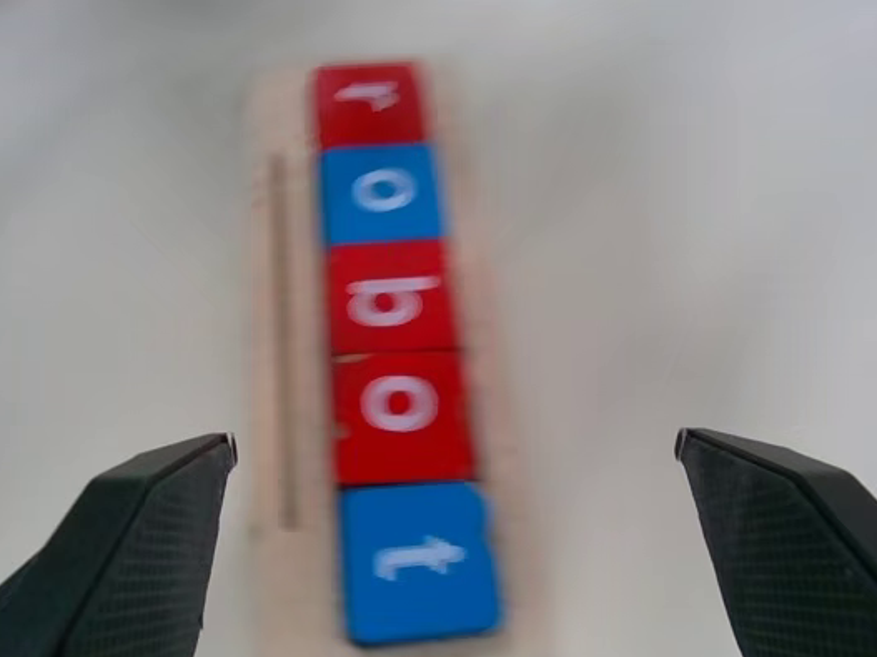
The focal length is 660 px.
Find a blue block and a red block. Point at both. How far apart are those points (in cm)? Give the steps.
Blue block: at (416, 558), depth ≈ 13.1 cm
Red block: at (401, 428), depth ≈ 14.2 cm
Gap across the image ≈ 2.6 cm
Depth gap = 14.2 - 13.1 = 1.1 cm
Total distance = √(gap across the image² + depth gap²) = √(2.6² + 1.1²) = 2.8 cm
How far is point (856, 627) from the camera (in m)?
0.06
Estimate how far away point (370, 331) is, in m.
0.15
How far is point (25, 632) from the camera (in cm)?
5.7
